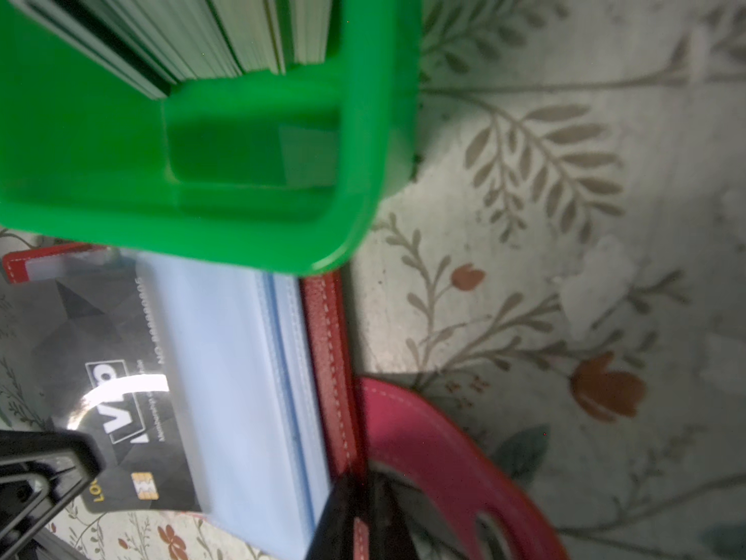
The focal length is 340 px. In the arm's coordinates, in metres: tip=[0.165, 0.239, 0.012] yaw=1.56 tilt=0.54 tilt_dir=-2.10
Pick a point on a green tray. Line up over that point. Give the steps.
Green tray: at (249, 170)
Going straight down, the gripper lands at: (365, 485)
Gap right in the image ~ -0.032 m
Gap up in the image ~ 0.081 m
Image right, in the arm's axes = (cos(yaw), sin(yaw)) = (cos(1.56), sin(1.56)) = (0.011, 1.000)
Image up, in the arm's axes = (-sin(yaw), cos(yaw)) = (-1.000, 0.011)
Move = gap right * image right + gap up * image up = -0.032 * (0.011, 1.000) + 0.081 * (-1.000, 0.011) = (-0.081, -0.031) m
Goal = tip + move = (0.165, 0.239) + (-0.081, -0.031) = (0.084, 0.208) m
Distance to move = sqrt((-0.081)**2 + (-0.031)**2) = 0.087 m
Lined up already (within 0.02 m)? 0.087 >= 0.02, so no
